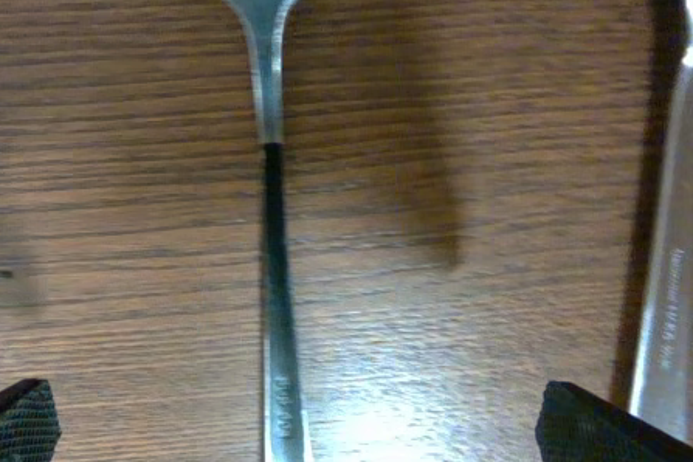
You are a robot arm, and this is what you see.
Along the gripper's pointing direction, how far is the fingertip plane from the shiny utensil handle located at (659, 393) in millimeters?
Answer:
30 mm
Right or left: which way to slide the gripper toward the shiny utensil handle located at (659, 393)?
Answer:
right
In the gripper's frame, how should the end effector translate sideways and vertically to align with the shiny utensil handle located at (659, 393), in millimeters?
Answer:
right: 97 mm, then down: 25 mm
